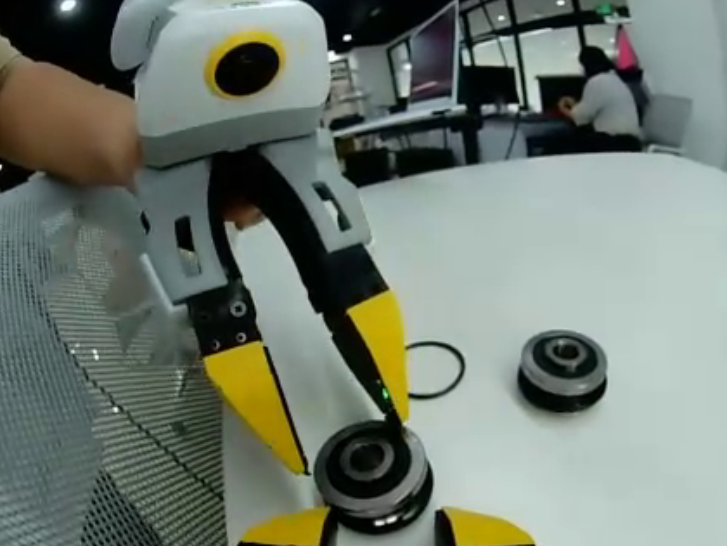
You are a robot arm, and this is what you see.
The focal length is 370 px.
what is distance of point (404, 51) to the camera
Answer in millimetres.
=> 4131 mm
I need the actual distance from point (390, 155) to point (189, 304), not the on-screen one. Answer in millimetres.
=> 2873 mm
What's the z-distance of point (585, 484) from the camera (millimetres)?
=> 102 mm
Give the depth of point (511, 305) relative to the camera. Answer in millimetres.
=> 220 mm
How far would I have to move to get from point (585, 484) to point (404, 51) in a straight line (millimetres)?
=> 5036 mm
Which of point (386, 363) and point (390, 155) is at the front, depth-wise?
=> point (386, 363)
